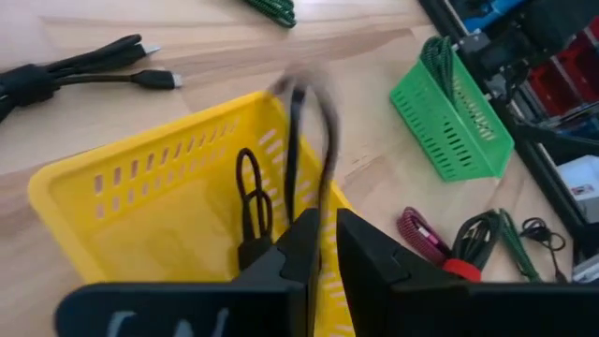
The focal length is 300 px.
the green basket at (460,132) along-axis distance ahead of gripper: 21 cm
the green basket at (460,132) left-right offset from the jaws: right by 15 cm
the yellow basket at (136,201) lateral side vs the fingertips: left
distance from camera to the yellow basket at (136,201): 15 cm
